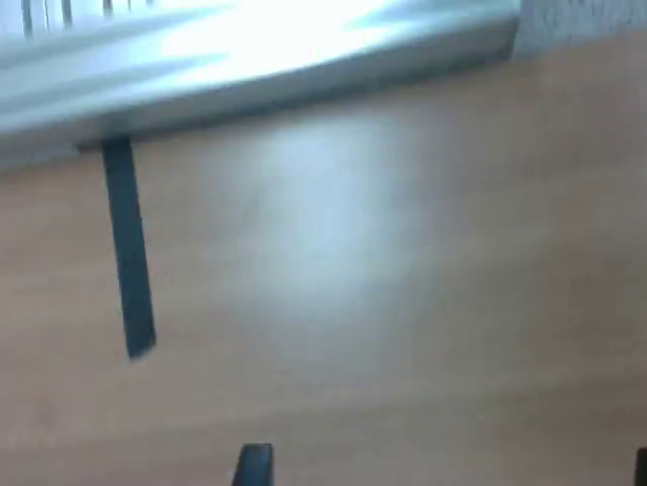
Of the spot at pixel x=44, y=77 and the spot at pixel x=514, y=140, the spot at pixel x=514, y=140 is lower.
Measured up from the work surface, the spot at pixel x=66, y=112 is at five centimetres.
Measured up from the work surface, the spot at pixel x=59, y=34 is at five centimetres.
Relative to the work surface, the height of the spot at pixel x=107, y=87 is five centimetres.
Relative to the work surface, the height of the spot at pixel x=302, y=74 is three centimetres.
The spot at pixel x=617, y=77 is zero centimetres above the work surface.
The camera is forty-two centimetres above the work surface.
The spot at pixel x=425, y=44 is four centimetres above the work surface.
